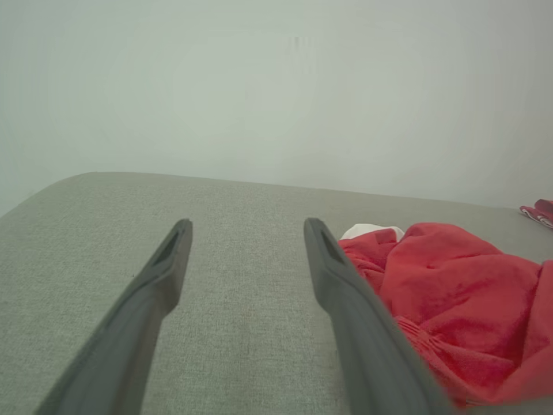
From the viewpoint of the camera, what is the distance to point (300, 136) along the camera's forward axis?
64.3cm

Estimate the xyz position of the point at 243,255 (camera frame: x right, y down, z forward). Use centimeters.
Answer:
(-3.5, 5.2, 30.1)

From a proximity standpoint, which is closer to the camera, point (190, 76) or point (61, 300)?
point (61, 300)

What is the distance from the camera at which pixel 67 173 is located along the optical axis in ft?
1.987

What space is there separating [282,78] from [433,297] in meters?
0.507

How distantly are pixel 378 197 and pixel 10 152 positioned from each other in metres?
0.797

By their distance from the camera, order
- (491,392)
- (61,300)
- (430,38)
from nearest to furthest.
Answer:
(491,392)
(61,300)
(430,38)

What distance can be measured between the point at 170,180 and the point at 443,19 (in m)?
0.610

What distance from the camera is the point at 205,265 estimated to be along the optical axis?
0.278 metres

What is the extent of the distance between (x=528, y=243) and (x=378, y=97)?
38.0 cm

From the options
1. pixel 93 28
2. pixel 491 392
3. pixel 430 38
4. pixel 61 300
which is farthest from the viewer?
pixel 430 38

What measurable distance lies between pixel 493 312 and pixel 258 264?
194mm

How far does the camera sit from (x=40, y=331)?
19.0 cm

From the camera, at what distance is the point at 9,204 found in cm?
61.7

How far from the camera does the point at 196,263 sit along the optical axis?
278 mm

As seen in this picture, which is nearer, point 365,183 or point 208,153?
point 208,153

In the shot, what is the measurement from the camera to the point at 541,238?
463 mm

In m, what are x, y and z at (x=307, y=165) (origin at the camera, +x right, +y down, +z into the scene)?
(0.072, -0.099, 0.675)

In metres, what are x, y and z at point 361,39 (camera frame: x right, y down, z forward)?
(0.166, -0.331, 0.578)

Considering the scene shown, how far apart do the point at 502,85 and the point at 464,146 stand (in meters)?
0.142

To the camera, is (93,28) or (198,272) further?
(93,28)

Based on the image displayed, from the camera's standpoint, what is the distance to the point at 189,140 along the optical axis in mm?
615

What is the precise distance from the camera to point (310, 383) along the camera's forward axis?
19.8cm
